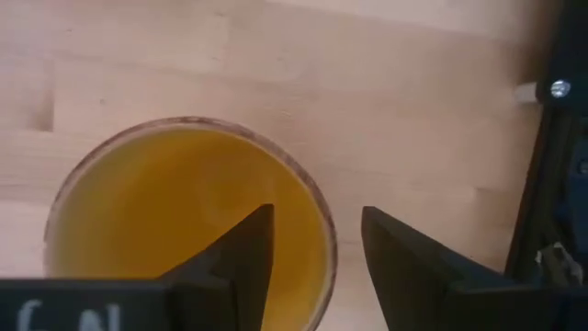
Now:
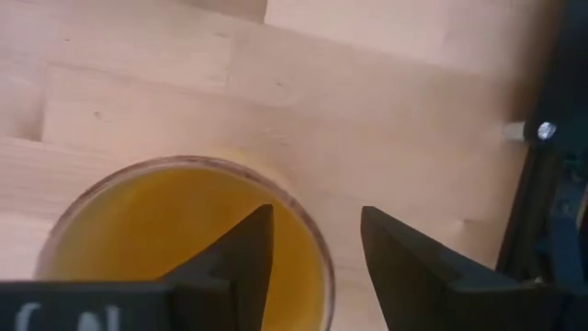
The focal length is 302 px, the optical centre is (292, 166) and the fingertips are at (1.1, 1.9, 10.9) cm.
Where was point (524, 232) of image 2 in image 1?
[540, 196]
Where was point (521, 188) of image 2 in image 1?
[536, 152]
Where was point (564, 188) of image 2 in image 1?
[582, 145]
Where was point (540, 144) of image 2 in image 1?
[555, 103]
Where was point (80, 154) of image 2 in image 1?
[88, 141]
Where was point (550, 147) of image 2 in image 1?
[566, 106]
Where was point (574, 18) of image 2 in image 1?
out of view
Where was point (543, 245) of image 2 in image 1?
[561, 209]
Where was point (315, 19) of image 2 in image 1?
out of view
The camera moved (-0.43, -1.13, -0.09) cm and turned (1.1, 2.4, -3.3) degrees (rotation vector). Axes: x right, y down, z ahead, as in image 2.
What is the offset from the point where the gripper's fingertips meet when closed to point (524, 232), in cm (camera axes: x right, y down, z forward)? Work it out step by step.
In image 1: (540, 196)
Lens distortion: small
With the camera's turn undone = (540, 196) rotated by (-1.1, -2.4, 3.3) degrees = (518, 214)
Disparity in y = 214 - 232 = -18 px
Pixels from centre = 214 - 166 = 48 px
Depth = (focal length · move down - pixels from centre · move ahead) / disparity = (302 · (-1.13) - 48 · (-0.09)) / (-18) = (-341.26 - (-4.32)) / (-18) = -336.94 / (-18) = 18.7 cm
Right of the camera = (x - centre x) · depth / focal length = (524 - 292) · 18.7 / 302 = 14.4 cm
Down from the camera = (y - centre y) · depth / focal length = (232 - 166) · 18.7 / 302 = 4.1 cm
From the fingertips = (right, down, depth) - fingertips = (14.4, 4.1, 18.7) - (1.1, 1.9, 10.9) = (13.3, 2.2, 7.8) cm
Between the fingers? no
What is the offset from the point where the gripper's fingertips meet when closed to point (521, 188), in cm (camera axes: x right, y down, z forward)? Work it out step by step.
In image 1: (536, 152)
Lens distortion: small
With the camera's turn undone = (536, 152) rotated by (-1.1, -2.4, 3.3) degrees = (516, 171)
Disparity in y = 171 - 188 = -17 px
Pixels from centre = 171 - 166 = 5 px
Depth = (focal length · move down - pixels from centre · move ahead) / disparity = (302 · (-1.13) - 5 · (-0.09)) / (-17) = (-341.26 - (-0.45)) / (-17) = -340.81 / (-17) = 20.0 cm
Right of the camera ≈ 15.3 cm
Down from the camera ≈ 1.5 cm
From the fingertips = (right, down, depth) - fingertips = (15.3, 1.5, 20.0) - (1.1, 1.9, 10.9) = (14.2, -0.4, 9.1) cm
Between the fingers? no
